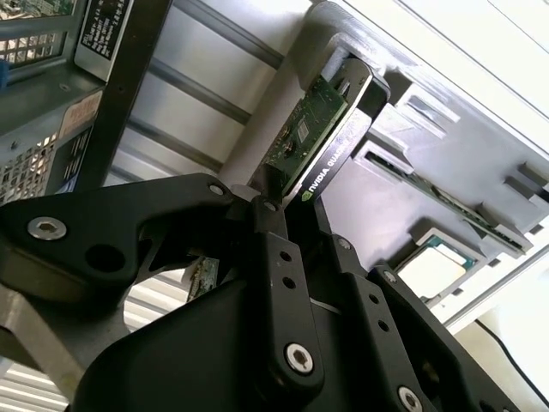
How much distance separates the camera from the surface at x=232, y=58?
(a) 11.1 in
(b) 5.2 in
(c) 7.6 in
(c) 7.6 in
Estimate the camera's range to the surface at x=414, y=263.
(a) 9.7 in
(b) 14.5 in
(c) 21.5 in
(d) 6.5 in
(a) 9.7 in
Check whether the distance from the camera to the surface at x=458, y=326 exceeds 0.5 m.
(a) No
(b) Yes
(a) No
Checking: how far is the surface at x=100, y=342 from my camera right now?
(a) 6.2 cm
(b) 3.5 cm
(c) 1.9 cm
(a) 6.2 cm
